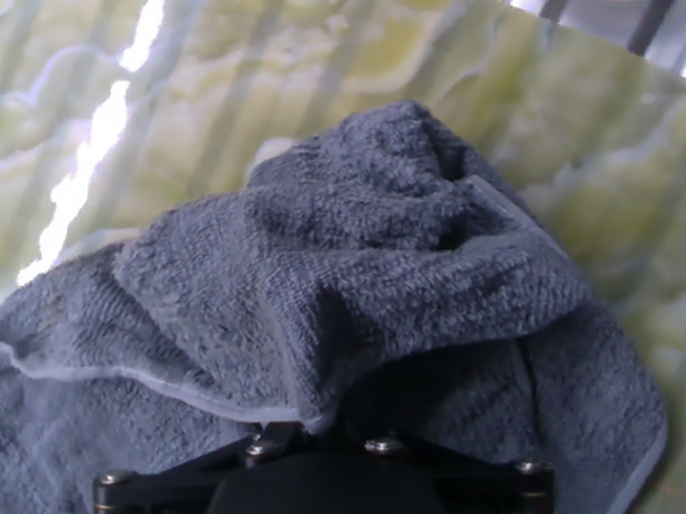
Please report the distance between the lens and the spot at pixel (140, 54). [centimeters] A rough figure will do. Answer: Approximately 32 cm.
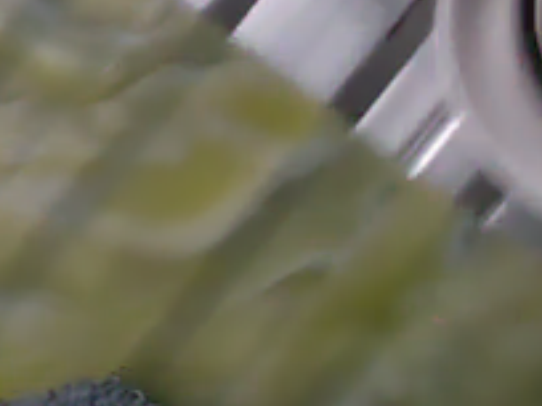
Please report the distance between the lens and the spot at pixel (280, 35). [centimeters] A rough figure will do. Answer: Approximately 31 cm.
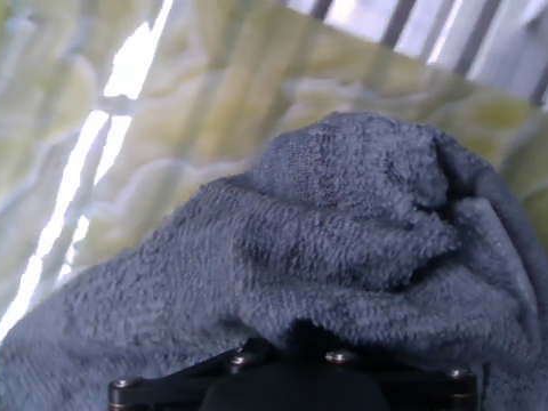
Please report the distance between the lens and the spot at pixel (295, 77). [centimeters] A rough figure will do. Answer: Approximately 27 cm.
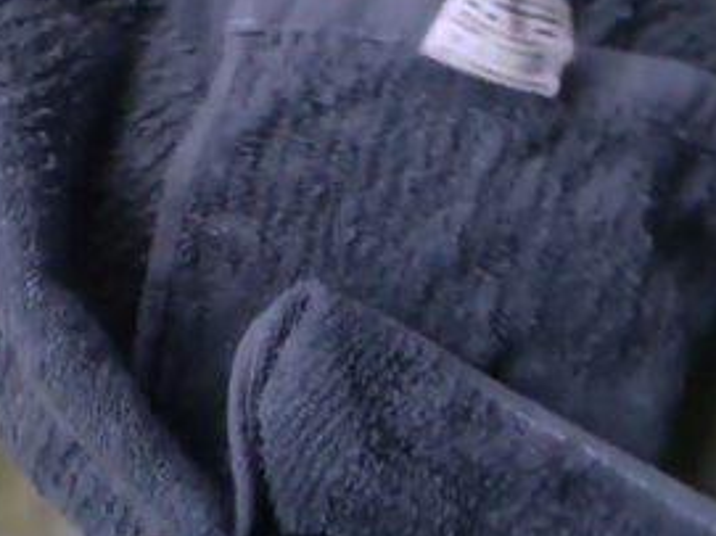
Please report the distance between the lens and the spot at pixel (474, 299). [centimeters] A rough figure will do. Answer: Approximately 25 cm.
